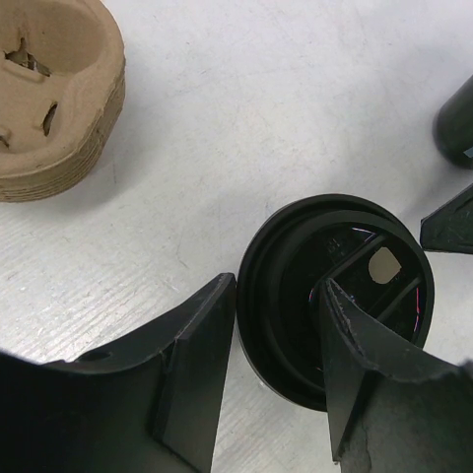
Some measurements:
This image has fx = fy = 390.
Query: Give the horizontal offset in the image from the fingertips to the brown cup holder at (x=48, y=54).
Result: Left by 12.1 cm.
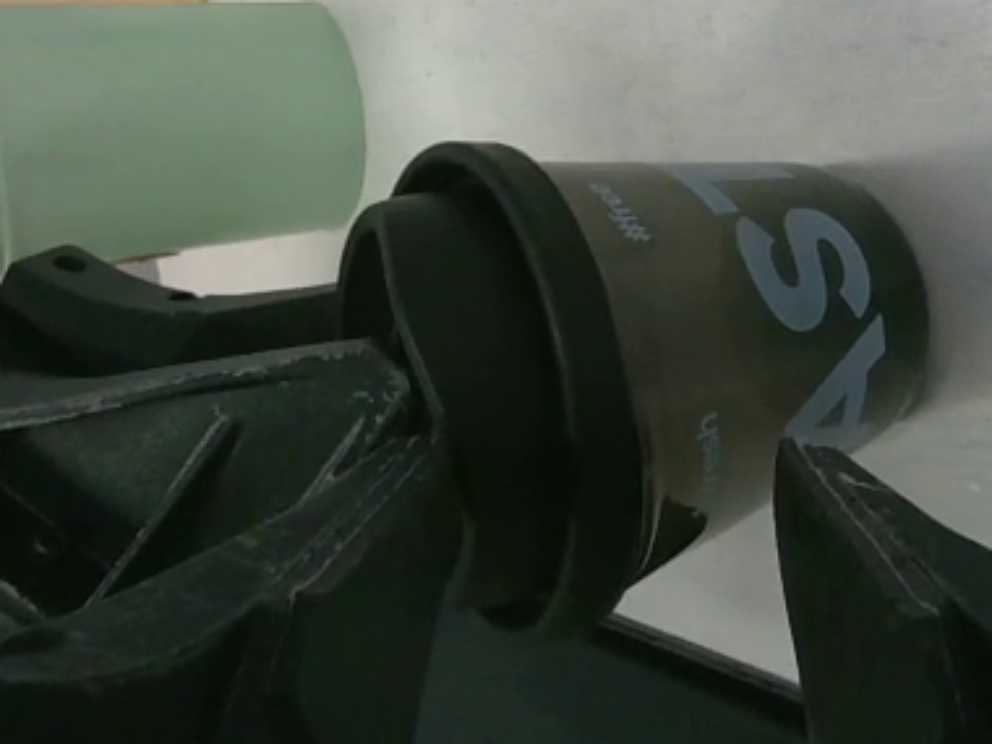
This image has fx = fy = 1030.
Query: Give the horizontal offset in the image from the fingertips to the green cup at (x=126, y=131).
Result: Left by 18.0 cm.
